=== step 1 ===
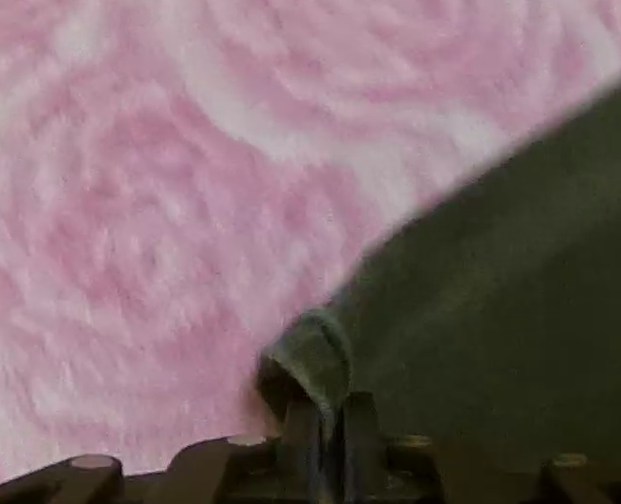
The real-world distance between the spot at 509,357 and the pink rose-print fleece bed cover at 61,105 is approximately 16.6 cm.
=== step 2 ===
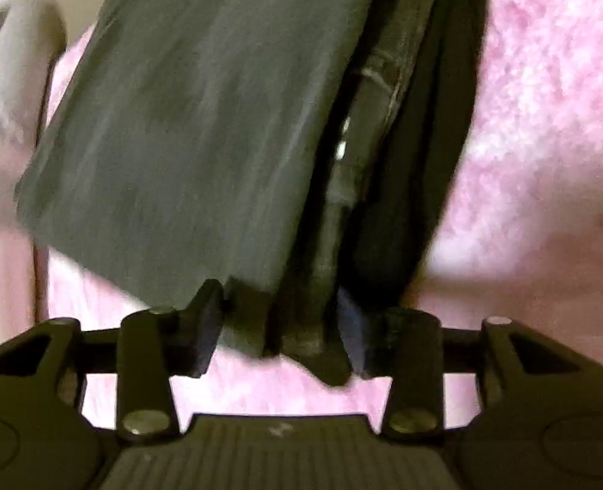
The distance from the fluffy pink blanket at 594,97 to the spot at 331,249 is 13.0 cm.
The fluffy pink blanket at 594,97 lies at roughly 15.6 cm from the camera.
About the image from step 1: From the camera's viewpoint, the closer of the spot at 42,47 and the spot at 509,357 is the spot at 509,357.
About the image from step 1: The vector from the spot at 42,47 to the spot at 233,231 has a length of 10.3 cm.
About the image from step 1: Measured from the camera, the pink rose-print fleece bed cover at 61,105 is 23.0 cm away.
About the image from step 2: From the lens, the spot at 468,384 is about 17.0 cm away.
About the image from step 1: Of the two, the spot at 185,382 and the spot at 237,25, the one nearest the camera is the spot at 185,382.
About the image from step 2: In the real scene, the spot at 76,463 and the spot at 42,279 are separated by 40.0 cm, point to point.
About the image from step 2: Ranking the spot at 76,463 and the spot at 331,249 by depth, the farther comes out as the spot at 331,249.
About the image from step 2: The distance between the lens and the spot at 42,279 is 38.7 cm.
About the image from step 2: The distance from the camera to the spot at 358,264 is 17.7 cm.
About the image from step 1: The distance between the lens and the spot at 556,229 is 20.4 cm.
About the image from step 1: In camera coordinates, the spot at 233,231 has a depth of 21.7 cm.
